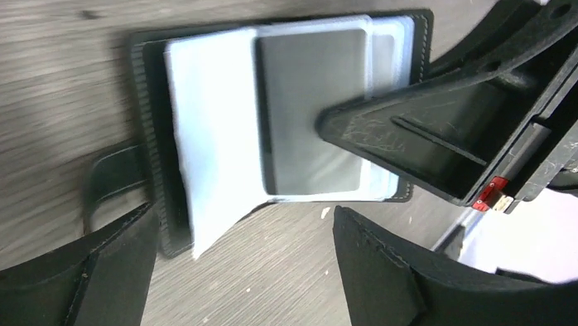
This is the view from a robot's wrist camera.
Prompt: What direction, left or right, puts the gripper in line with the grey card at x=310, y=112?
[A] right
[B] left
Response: A

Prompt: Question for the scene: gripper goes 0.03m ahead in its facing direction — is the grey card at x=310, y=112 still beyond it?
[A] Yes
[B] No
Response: A

